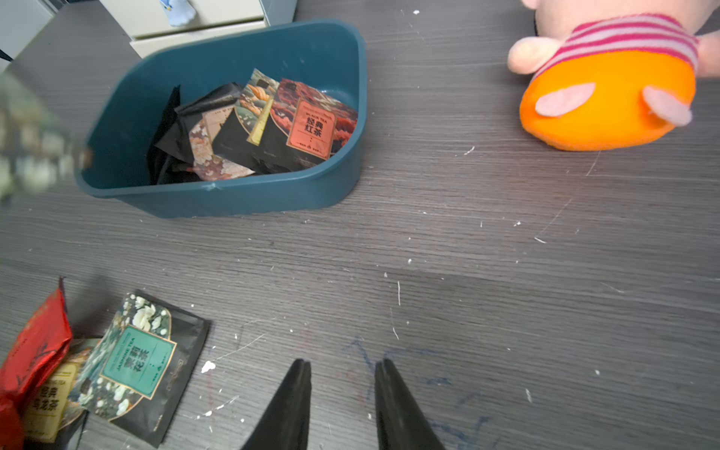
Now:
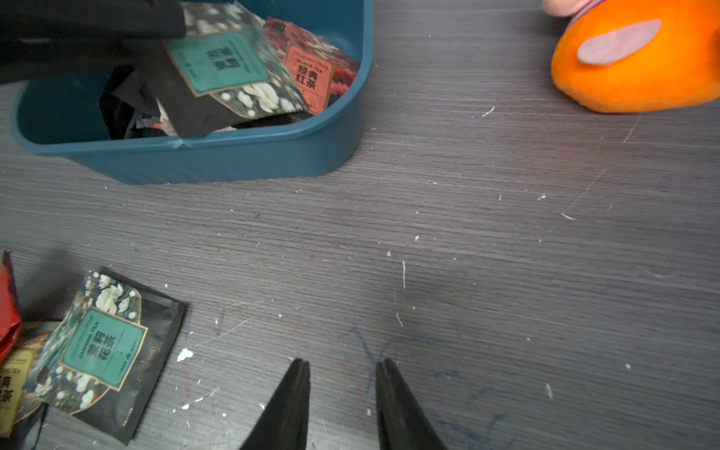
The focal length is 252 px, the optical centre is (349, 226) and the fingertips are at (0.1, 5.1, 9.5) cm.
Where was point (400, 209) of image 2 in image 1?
[394, 236]
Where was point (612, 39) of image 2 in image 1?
[560, 96]
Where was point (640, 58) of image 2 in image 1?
[582, 112]
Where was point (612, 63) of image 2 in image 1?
[561, 115]
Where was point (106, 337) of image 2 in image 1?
[141, 351]
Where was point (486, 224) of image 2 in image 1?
[470, 248]
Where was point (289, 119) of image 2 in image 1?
[299, 162]
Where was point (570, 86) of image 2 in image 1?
[534, 131]
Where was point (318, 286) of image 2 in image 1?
[324, 304]
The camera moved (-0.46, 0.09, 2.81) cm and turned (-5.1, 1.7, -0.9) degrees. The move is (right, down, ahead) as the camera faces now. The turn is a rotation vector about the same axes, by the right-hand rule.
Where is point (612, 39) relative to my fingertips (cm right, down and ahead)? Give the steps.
Match in image 1: (560, 96)
Lens distortion: small
Corrected for the turn = (560, 96) rotated by (5.1, -1.7, 0.9) degrees = (560, 73)
Parallax in x = 560 − 612 = -52 px
Pixels from centre = 560 − 349 = 211 px
Depth = (focal length × move right − pixels from centre × move ahead) ÷ parallax = (252 × (-0.46) − 211 × 2.81) ÷ (-52) = (-115.92 − 592.91) ÷ (-52) = -708.83 ÷ (-52) = 13.6 cm
Right of the camera ≈ 14.2 cm
Down from the camera ≈ -9.4 cm
Offset = (right, down, depth) − fingertips = (14.2, -9.4, 13.6) − (0.1, 5.1, 9.5) = (14.1, -14.5, 4.1) cm
Would the fingertips close on that exact spot? no
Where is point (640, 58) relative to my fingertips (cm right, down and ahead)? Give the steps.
Match in image 1: (582, 112)
Lens distortion: small
Corrected for the turn = (582, 112) rotated by (5.1, -1.7, 0.9) degrees = (580, 91)
Parallax in x = 580 − 640 = -60 px
Pixels from centre = 580 − 349 = 231 px
Depth = (focal length × move right − pixels from centre × move ahead) ÷ parallax = (252 × (-0.46) − 231 × 2.81) ÷ (-60) = (-115.92 − 649.11) ÷ (-60) = -765.03 ÷ (-60) = 12.8 cm
Right of the camera ≈ 14.8 cm
Down from the camera ≈ -8.0 cm
Offset = (right, down, depth) − fingertips = (14.8, -8.0, 12.8) − (0.1, 5.1, 9.5) = (14.7, -13.1, 3.3) cm
Would the fingertips close on that exact spot? no
